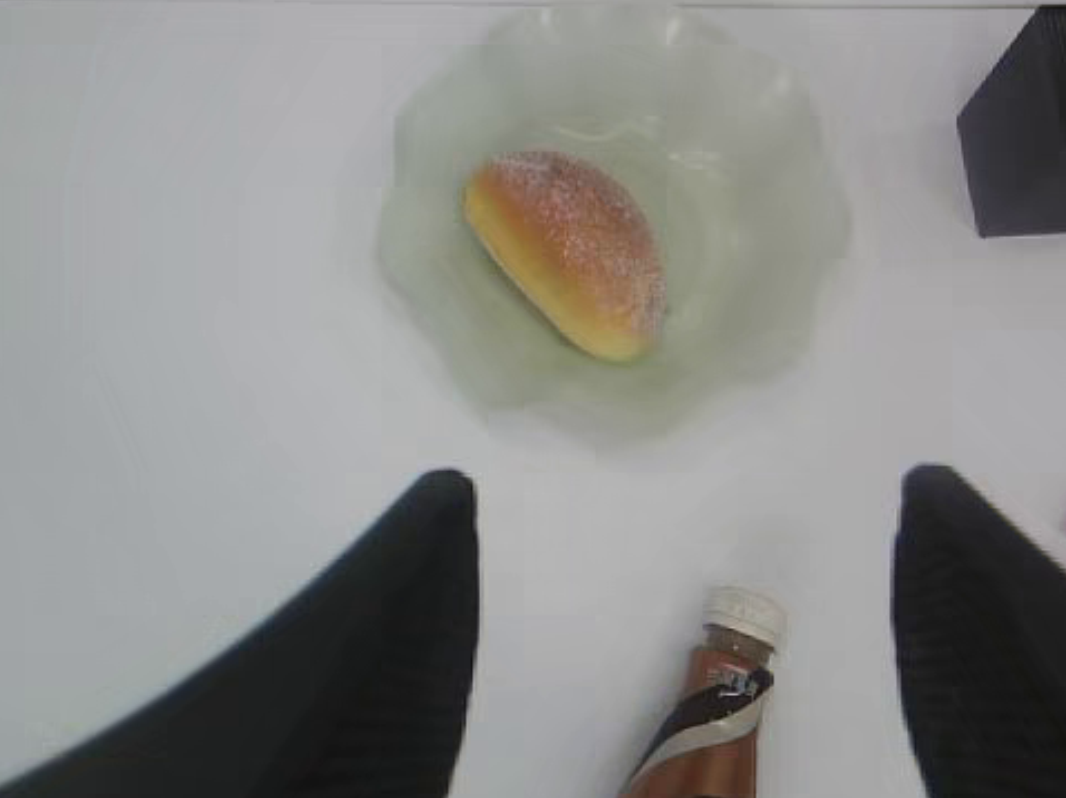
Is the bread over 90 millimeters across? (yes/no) No.
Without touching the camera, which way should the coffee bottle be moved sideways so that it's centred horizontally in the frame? Left.
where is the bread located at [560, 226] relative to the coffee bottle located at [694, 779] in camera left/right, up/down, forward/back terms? Left: 58 millimeters, up: 217 millimeters, forward: 58 millimeters.
